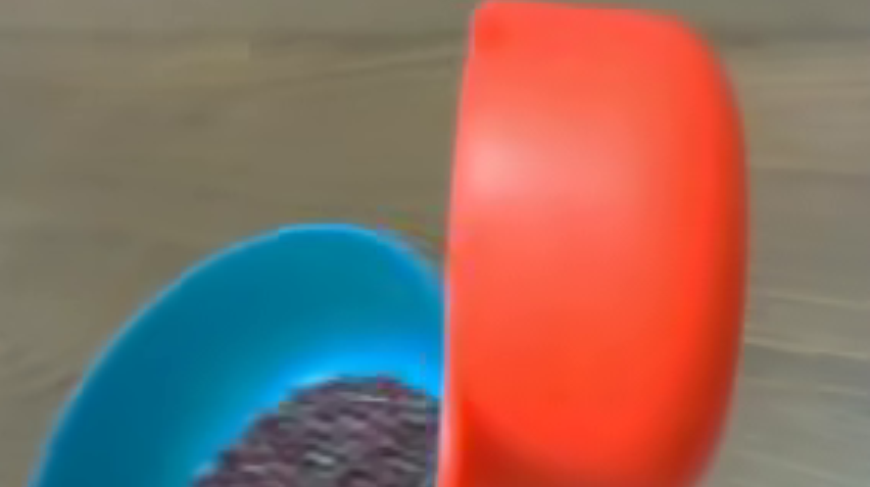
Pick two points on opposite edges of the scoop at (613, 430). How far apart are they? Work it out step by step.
Actual size ≈ 2.6 cm
Edges: (442, 419), (717, 437)
Apparent size = √((717 - 442)² + (437 - 419)²) = 276 px
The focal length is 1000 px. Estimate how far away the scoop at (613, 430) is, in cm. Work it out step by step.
Depth = focal length · actual size / apparent size = 1000 · 2.6 / 276 = 9.4 cm
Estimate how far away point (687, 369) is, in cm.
8.8
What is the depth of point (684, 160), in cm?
8.9
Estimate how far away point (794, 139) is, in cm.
40.7
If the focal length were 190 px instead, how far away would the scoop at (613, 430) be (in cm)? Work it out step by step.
Depth = focal length · actual size / apparent size = 190 · 2.6 / 276 = 1.8 cm
